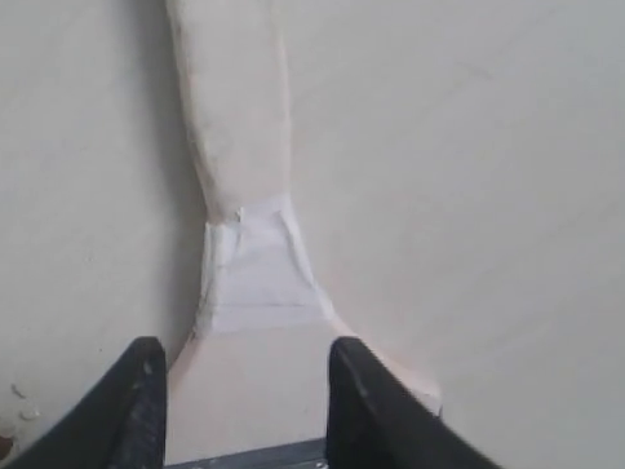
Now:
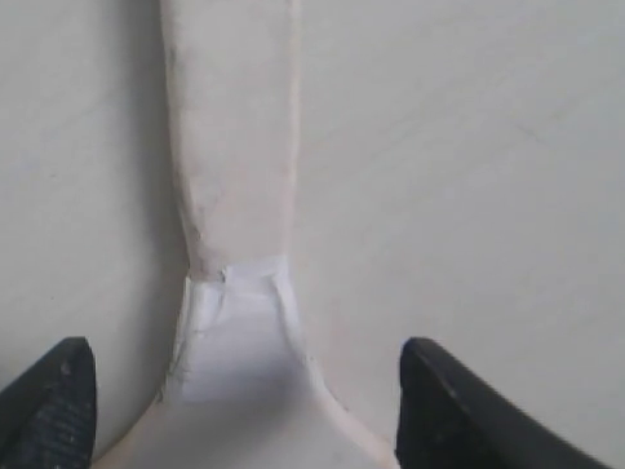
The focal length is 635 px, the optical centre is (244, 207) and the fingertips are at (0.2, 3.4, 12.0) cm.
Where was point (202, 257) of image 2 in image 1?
[218, 202]
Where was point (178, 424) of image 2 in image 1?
[213, 356]
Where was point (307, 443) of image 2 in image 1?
[324, 361]
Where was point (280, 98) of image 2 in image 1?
[271, 56]
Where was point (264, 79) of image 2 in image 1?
[256, 41]
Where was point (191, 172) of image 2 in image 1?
[203, 128]
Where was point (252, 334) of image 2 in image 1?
[268, 264]
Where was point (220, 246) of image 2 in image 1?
[233, 189]
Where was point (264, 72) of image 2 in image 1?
[255, 36]
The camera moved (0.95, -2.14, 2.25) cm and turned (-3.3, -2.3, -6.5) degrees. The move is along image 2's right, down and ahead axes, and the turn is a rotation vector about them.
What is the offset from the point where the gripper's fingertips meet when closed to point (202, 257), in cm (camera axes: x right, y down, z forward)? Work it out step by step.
Match in image 1: (218, 202)
Lens distortion: small
Corrected for the turn = (218, 202) rotated by (3.3, 2.3, 6.5) degrees = (246, 164)
Parallax in y = 164 - 257 = -93 px
Pixels from centre = 164 - 207 = -43 px
Depth = (focal length * move down - pixels from centre * move ahead) / parallax = (635 * (-2.14) - (-43) * 2.25) / (-93) = (-1358.9 - (-96.75)) / (-93) = -1262.15 / (-93) = 13.6 cm
Right of the camera = (x - centre x) * depth / focal length = (202 - 244) * 13.6 / 635 = -0.9 cm
Down from the camera = (y - centre y) * depth / focal length = (257 - 207) * 13.6 / 635 = 1.1 cm
From the fingertips = (right, down, depth) - fingertips = (-0.9, 1.1, 13.6) - (0.2, 3.4, 12.0) = (-1.1, -2.3, 1.6) cm
Between the fingers? no
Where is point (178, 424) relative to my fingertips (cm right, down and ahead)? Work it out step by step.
Match in image 1: (213, 356)
Lens distortion: small
Corrected for the turn = (213, 356) rotated by (3.3, 2.3, 6.5) degrees = (224, 315)
Parallax in y = 315 - 424 = -109 px
Pixels from centre = 315 - 207 = 108 px
Depth = (focal length * move down - pixels from centre * move ahead) / parallax = (635 * (-2.14) - 108 * 2.25) / (-109) = (-1358.9 - 243) / (-109) = -1601.9 / (-109) = 14.7 cm
Right of the camera = (x - centre x) * depth / focal length = (178 - 244) * 14.7 / 635 = -1.5 cm
Down from the camera = (y - centre y) * depth / focal length = (424 - 207) * 14.7 / 635 = 5.0 cm
From the fingertips = (right, down, depth) - fingertips = (-1.5, 5.0, 14.7) - (0.2, 3.4, 12.0) = (-1.7, 1.6, 2.7) cm
Between the fingers? no
